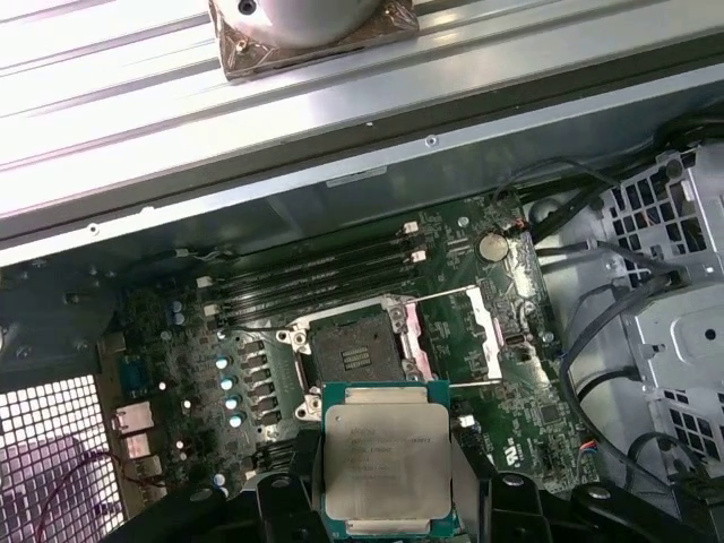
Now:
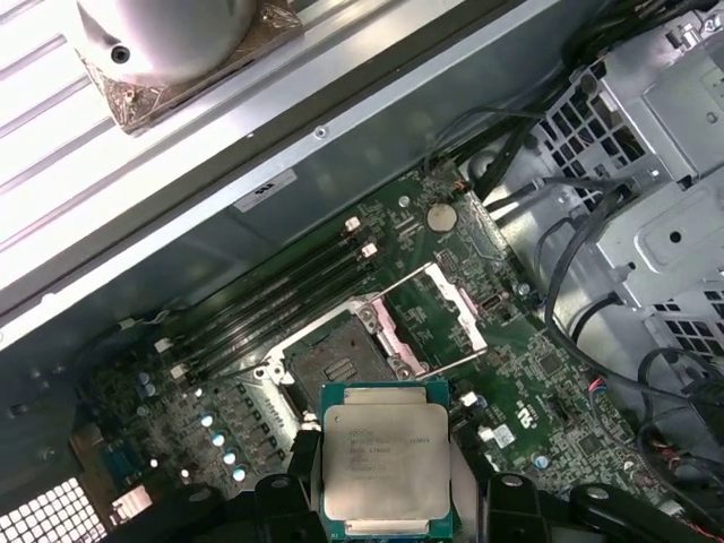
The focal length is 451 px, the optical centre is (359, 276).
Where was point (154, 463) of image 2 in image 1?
[162, 386]
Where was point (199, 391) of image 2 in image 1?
[222, 335]
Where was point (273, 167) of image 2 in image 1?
[378, 159]
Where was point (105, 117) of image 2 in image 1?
[212, 57]
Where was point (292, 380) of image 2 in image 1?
[309, 352]
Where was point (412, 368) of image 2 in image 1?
[423, 375]
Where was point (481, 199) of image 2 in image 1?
[534, 242]
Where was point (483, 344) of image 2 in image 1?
[498, 375]
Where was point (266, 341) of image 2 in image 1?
[297, 308]
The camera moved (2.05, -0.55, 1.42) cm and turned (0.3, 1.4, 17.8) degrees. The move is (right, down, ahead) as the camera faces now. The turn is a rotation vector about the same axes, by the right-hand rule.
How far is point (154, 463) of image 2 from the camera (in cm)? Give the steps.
Same point in image 1: (162, 386)
Lens distortion: small
Without the rotation = (162, 386) rotated by (-0.3, -1.4, -17.8) degrees = (193, 447)
Shift in x = 193 − 154 = 39 px
Pixels from centre = 193 − 359 = -166 px
Depth = (focal length × move right − pixels from centre × move ahead) ÷ shift = (451 × 2.05 − (-166) × 1.42) ÷ 39 = (924.55 − (-235.72)) ÷ 39 = 1160.27 ÷ 39 = 29.8 cm
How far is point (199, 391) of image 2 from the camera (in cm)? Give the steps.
Same point in image 1: (222, 335)
Lens distortion: small
Without the rotation = (222, 335) rotated by (-0.3, -1.4, -17.8) degrees = (235, 379)
Shift in x = 235 − 199 = 36 px
Pixels from centre = 235 − 359 = -124 px
Depth = (focal length × move right − pixels from centre × move ahead) ÷ shift = (451 × 2.05 − (-124) × 1.42) ÷ 36 = (924.55 − (-176.08)) ÷ 36 = 1100.63 ÷ 36 = 30.6 cm
